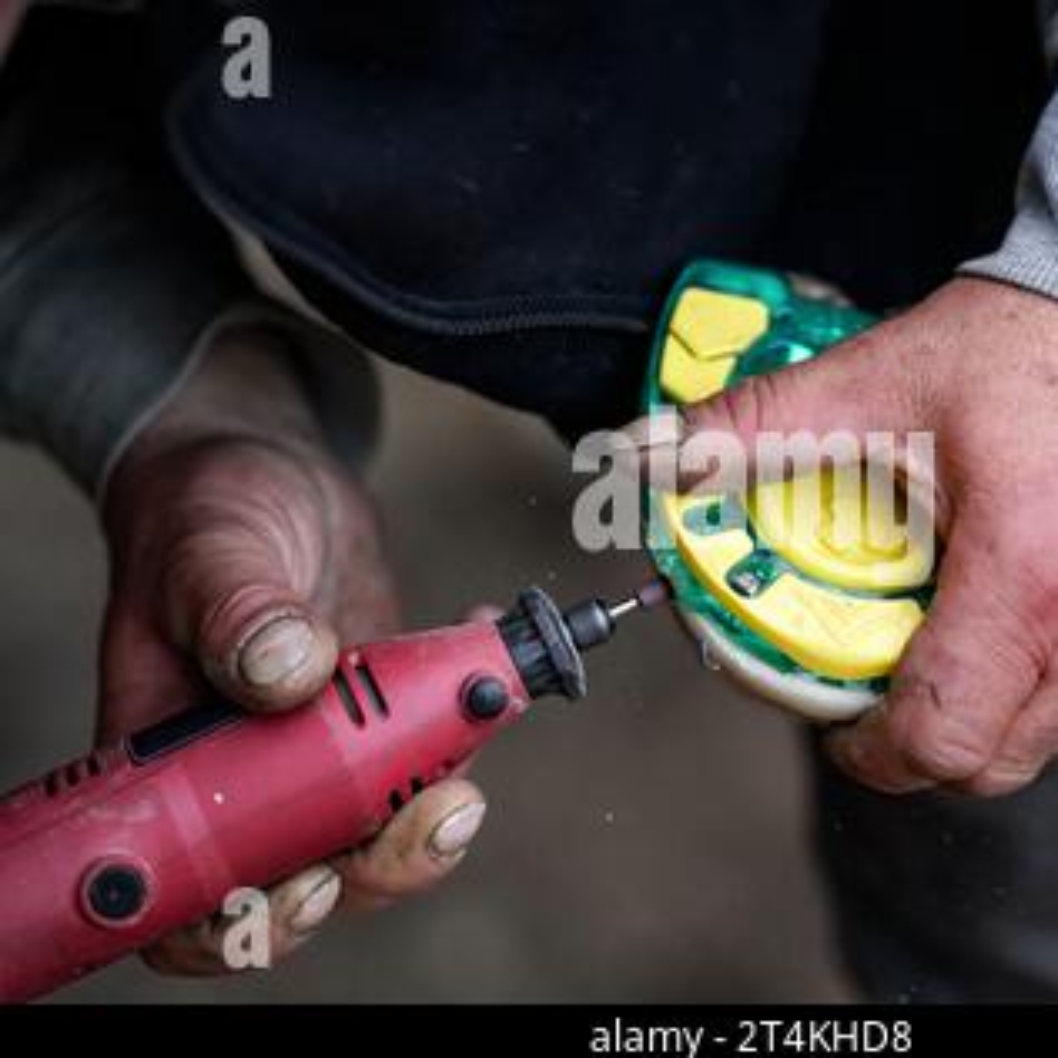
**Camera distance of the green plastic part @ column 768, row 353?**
Roughly 83.1 centimetres.

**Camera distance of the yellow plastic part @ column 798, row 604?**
Roughly 78.8 centimetres.

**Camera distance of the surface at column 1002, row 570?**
Roughly 77.2 centimetres.

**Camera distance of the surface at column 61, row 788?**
Roughly 78.1 centimetres.

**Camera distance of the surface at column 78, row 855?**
Roughly 77.3 centimetres.

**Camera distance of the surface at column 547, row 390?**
Roughly 85.6 centimetres.

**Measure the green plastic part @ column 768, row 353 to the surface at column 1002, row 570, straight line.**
Roughly 9.8 centimetres.

